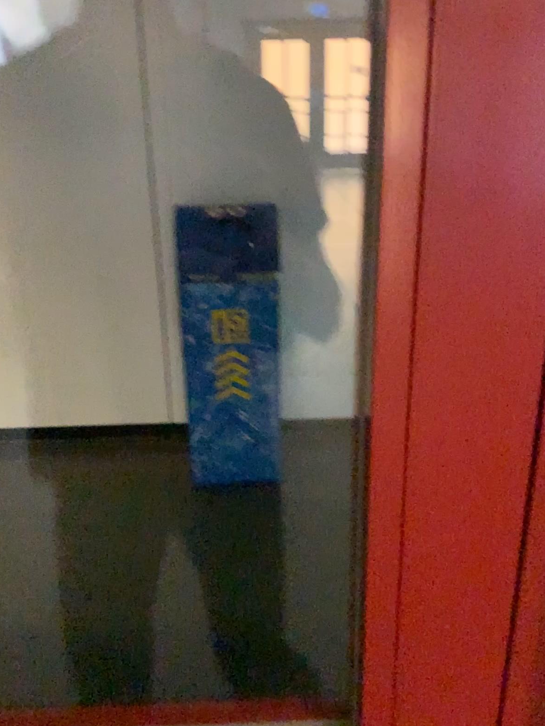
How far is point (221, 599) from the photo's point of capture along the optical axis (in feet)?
7.58

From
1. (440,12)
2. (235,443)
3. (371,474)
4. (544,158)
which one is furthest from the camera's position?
(235,443)

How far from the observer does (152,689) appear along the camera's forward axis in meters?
1.95

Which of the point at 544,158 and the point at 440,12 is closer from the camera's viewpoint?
the point at 440,12

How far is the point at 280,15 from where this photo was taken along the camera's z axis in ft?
9.16

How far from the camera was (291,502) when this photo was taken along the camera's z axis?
2843 mm

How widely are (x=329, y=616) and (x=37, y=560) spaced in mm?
1017

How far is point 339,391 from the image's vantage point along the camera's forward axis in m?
3.29

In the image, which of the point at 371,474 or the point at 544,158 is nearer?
the point at 544,158

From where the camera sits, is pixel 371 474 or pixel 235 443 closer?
pixel 371 474

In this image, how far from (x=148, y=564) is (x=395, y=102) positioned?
2337 mm

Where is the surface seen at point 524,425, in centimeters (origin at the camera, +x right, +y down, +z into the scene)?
(14, 3, 41)

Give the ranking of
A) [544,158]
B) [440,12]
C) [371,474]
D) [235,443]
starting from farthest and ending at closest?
1. [235,443]
2. [371,474]
3. [544,158]
4. [440,12]

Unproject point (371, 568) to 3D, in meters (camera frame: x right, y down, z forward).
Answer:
(0.06, 0.12, 0.45)

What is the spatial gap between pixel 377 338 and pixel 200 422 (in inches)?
28.7

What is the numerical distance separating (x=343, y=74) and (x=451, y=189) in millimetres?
2706

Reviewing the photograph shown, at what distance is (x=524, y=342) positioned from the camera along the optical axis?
39 cm

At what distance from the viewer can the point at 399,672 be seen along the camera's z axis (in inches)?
18.7

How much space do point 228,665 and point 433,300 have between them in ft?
6.21

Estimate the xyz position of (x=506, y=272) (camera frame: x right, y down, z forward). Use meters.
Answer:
(0.12, -0.05, 0.38)

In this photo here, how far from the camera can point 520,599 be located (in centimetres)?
46

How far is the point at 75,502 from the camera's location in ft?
9.33

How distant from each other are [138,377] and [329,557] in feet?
5.45
